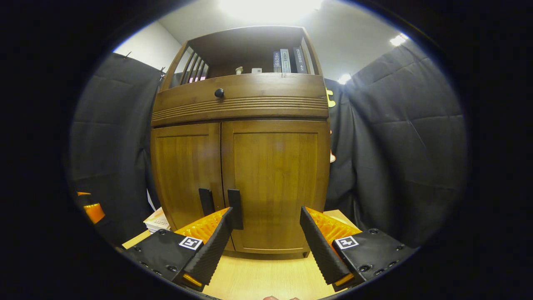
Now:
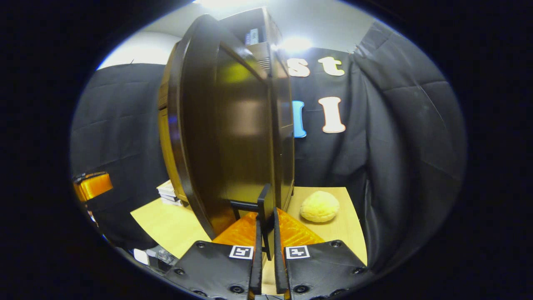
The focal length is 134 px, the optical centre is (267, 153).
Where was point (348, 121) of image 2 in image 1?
[336, 151]
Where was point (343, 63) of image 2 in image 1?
[334, 94]
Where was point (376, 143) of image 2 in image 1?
[362, 169]
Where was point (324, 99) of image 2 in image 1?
hidden
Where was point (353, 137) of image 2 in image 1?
[340, 166]
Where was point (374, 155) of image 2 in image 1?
[360, 179]
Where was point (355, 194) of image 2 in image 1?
[346, 214]
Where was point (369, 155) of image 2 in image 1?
[356, 180]
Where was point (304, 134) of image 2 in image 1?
hidden
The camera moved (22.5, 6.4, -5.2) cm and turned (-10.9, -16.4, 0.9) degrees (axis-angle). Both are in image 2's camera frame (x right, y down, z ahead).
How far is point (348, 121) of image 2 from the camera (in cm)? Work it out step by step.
In image 1: (336, 151)
Lens distortion: too large to triangulate
Estimated depth ≈ 81.2 cm
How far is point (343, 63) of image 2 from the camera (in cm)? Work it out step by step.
In image 1: (334, 94)
Lens distortion: too large to triangulate
Estimated depth ≈ 73.2 cm
